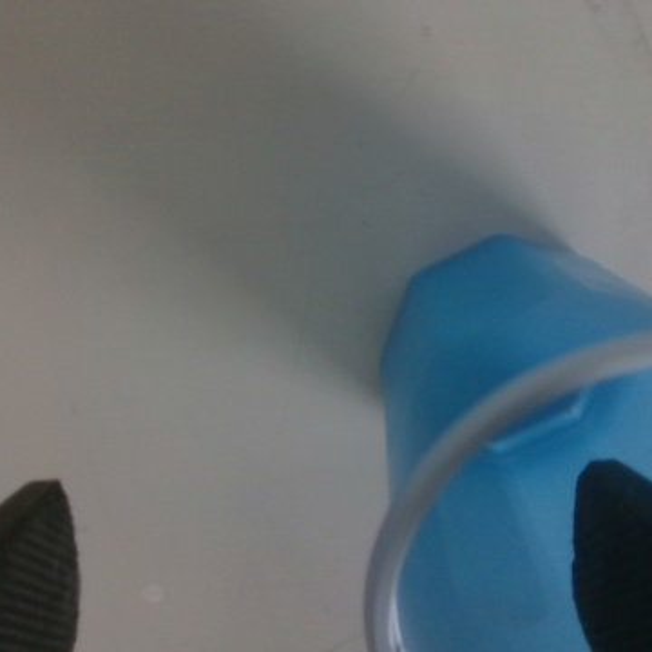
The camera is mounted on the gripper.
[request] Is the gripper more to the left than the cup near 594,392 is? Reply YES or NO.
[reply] YES
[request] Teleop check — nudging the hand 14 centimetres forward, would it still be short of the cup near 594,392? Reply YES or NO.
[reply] NO
